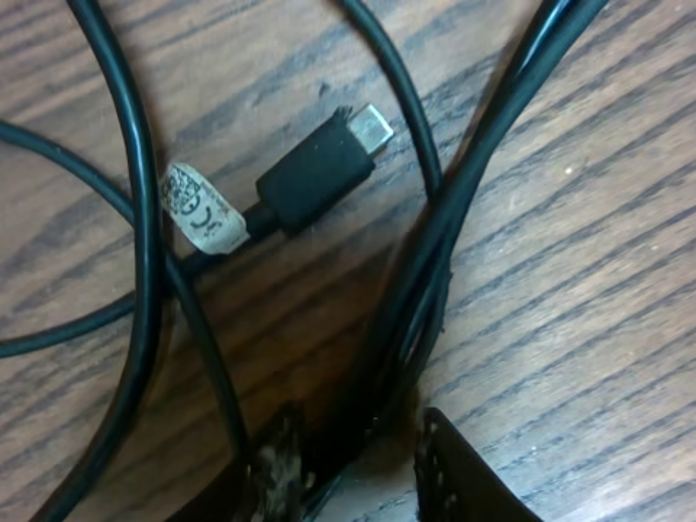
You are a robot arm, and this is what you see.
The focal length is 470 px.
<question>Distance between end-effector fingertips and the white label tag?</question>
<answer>5.3cm</answer>
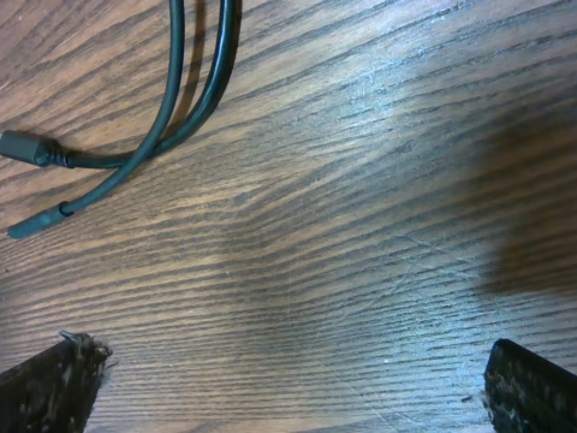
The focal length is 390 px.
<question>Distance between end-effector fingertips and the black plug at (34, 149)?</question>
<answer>13.3cm</answer>
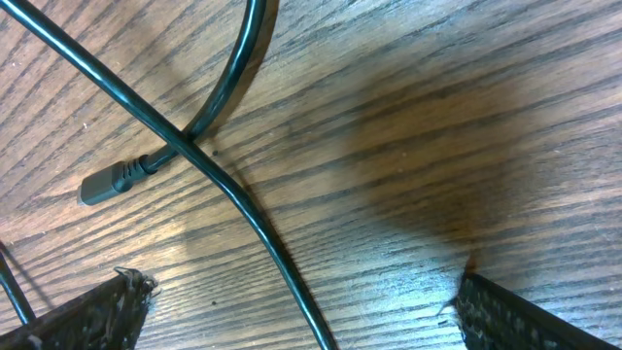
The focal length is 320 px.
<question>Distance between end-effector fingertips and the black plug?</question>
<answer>7.6cm</answer>
